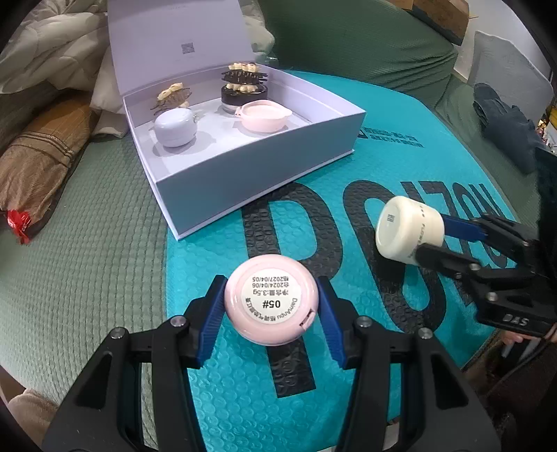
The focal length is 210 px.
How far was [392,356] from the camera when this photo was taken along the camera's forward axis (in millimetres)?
61

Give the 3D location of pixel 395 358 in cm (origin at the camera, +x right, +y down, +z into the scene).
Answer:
(4.9, 5.3, 6.1)

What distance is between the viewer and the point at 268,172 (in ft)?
0.560

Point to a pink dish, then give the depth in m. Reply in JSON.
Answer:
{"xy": [266, 115], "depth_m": 0.239}

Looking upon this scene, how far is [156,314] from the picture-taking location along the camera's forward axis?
12.3 centimetres

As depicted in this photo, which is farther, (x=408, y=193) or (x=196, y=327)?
(x=408, y=193)

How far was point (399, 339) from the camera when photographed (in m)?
0.066

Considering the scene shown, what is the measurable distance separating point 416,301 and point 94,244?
29.1 cm

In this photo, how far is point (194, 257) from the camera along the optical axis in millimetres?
148

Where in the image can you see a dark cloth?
(504, 118)

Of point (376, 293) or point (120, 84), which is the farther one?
point (120, 84)

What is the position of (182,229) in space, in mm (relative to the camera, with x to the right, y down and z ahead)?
(-67, 5, 150)

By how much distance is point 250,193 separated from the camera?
17.5cm

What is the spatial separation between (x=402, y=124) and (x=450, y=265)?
374mm

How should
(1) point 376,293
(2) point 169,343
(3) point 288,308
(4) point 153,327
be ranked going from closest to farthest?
(2) point 169,343 → (3) point 288,308 → (4) point 153,327 → (1) point 376,293

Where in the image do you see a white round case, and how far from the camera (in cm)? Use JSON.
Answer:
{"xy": [175, 127], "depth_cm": 18.8}

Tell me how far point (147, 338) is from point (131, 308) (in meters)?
0.077

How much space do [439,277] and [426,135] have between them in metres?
0.355

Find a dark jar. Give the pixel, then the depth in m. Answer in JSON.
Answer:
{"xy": [244, 96], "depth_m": 0.241}

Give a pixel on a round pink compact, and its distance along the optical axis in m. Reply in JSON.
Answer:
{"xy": [271, 300], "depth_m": 0.100}

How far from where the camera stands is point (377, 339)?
0.064 metres

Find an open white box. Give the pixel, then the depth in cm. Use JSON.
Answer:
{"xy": [251, 170], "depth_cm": 15.5}

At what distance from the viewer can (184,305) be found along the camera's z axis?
0.421 ft
